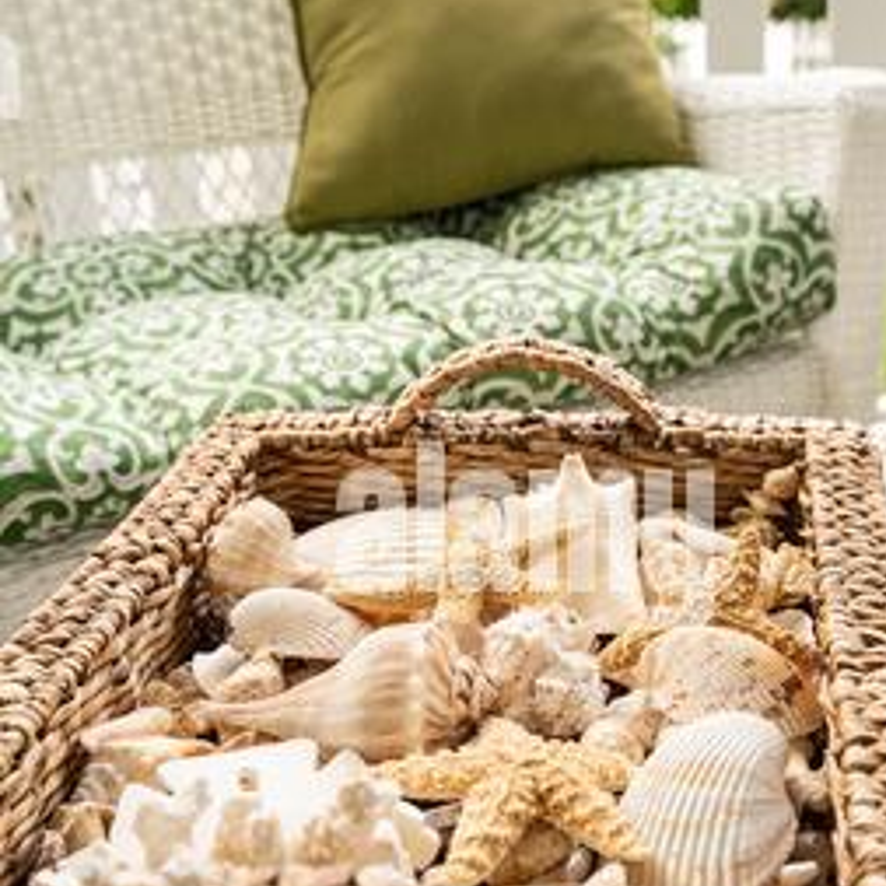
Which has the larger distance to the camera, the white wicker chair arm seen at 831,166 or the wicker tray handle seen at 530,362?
The white wicker chair arm.
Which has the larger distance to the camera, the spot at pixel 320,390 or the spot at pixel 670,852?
The spot at pixel 320,390.
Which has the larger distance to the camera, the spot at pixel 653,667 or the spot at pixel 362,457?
The spot at pixel 362,457.
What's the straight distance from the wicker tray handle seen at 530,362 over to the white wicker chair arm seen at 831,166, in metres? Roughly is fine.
Around 0.8 meters.
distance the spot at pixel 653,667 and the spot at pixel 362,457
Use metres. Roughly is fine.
Around 0.3 meters.
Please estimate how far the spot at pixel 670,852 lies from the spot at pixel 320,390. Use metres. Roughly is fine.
Around 0.8 meters.
